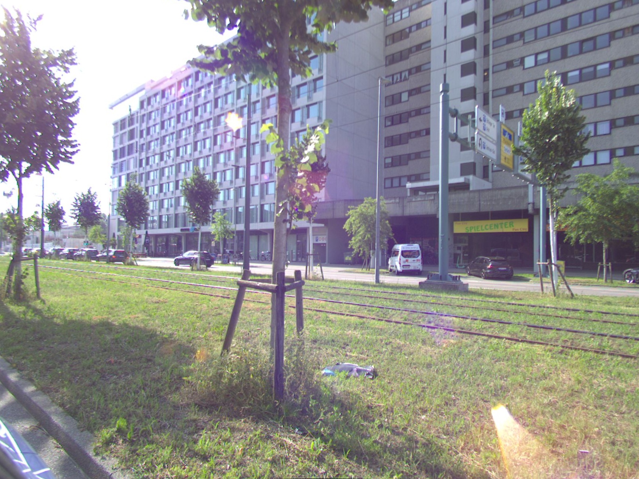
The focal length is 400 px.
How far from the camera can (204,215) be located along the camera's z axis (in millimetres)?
25619

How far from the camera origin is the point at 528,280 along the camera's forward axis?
2522cm

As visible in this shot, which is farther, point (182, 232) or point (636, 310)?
point (182, 232)

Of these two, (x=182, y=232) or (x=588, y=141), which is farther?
(x=182, y=232)

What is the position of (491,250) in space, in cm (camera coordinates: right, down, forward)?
(1889, 118, 4362)

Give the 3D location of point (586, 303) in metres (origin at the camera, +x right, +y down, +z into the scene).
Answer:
(7.20, 1.69, 10.62)

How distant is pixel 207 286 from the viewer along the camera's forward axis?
1503 centimetres

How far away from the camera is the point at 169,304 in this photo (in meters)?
9.71

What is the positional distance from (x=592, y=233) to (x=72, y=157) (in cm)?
2685

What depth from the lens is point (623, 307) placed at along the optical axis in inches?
395

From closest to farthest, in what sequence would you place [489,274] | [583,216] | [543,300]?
[543,300], [583,216], [489,274]

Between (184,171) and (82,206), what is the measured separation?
2975 centimetres

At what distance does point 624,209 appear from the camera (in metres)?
22.7

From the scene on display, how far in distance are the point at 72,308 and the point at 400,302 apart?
774 cm

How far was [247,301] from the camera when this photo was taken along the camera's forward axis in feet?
34.9

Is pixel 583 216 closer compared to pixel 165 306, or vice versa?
pixel 165 306

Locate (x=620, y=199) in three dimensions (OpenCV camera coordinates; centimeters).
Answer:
(1656, -213, 2168)

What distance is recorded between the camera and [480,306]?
33.0ft

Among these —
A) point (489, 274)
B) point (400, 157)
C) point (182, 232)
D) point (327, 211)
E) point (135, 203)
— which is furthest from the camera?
point (182, 232)

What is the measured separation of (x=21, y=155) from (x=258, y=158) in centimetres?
4467

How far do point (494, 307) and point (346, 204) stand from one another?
30674 millimetres

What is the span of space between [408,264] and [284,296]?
19.7m

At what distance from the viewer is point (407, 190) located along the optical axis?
45.4 metres
